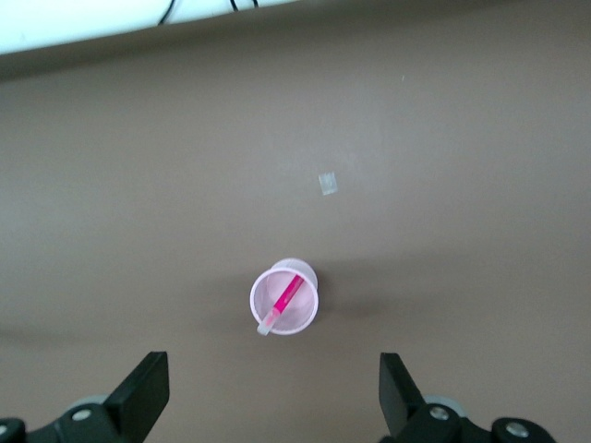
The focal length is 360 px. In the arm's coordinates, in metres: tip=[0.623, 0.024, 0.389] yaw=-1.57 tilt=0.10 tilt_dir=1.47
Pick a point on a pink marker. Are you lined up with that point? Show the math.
Pink marker: at (263, 329)
Going straight down, the gripper lands at: (317, 245)
Gap right in the picture ≈ -0.068 m
Gap up in the picture ≈ -0.101 m
Picture right, in the arm's axes = (cos(yaw), sin(yaw)) = (cos(-1.57), sin(-1.57)) = (0.001, -1.000)
Picture up, in the arm's axes = (-sin(yaw), cos(yaw)) = (1.000, 0.001)
Move = gap right × picture right + gap up × picture up = -0.068 × (0.001, -1.000) + (-0.101) × (1.000, 0.001) = (-0.101, 0.068) m
Goal = tip + move = (0.623, 0.024) + (-0.101, 0.068) = (0.522, 0.092) m
Length of the move = √((-0.101)² + 0.068²) = 0.122 m
Lined up (within 0.02 m)? 0.122 ≥ 0.02, so no
